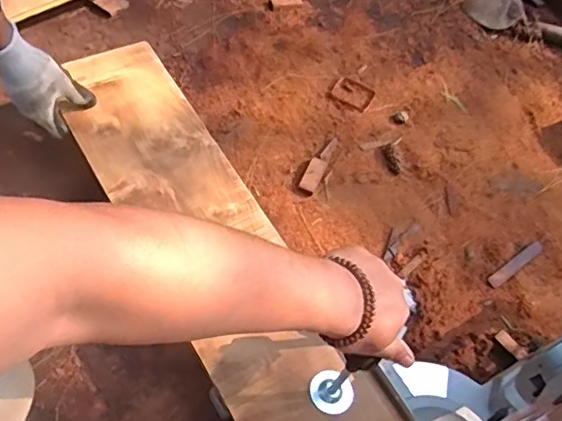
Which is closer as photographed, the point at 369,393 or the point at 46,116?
the point at 369,393

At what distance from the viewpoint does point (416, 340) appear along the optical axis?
802 millimetres

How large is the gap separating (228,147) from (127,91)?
0.189 meters

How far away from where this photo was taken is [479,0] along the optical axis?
4.487 ft

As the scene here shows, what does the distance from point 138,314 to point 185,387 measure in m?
0.448

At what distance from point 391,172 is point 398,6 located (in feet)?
1.649

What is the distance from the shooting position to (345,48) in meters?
1.174

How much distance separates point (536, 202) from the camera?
1.005 metres

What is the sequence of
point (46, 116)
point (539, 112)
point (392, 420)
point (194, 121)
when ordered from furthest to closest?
point (539, 112) > point (194, 121) > point (46, 116) > point (392, 420)

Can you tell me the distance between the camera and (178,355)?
2.377 feet

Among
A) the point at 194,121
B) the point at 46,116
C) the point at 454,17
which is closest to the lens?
the point at 46,116

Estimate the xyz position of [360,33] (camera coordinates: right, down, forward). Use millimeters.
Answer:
(167, -371, 1215)

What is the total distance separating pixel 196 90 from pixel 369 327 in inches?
26.79

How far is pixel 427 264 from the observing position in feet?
2.820

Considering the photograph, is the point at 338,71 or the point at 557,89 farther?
the point at 557,89

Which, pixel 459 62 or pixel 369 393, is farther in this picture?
pixel 459 62

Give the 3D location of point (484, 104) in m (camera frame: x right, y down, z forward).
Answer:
(0.406, -0.210, 1.155)

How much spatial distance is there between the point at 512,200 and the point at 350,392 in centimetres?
52.7

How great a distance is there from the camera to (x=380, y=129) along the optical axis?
1044 mm

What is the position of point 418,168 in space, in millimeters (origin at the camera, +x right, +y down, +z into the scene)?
(240, -73, 1003)

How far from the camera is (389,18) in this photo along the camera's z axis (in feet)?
4.161

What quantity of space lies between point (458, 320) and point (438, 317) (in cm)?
3.8

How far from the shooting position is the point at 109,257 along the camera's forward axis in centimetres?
26.9
